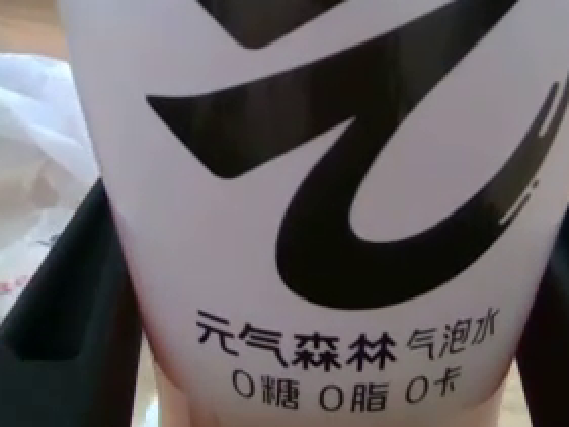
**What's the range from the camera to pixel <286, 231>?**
about 7.0 centimetres

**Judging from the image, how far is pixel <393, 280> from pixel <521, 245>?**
about 1.6 centimetres

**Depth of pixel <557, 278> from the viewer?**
about 9.1 centimetres

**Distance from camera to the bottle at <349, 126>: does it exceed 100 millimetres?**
nope

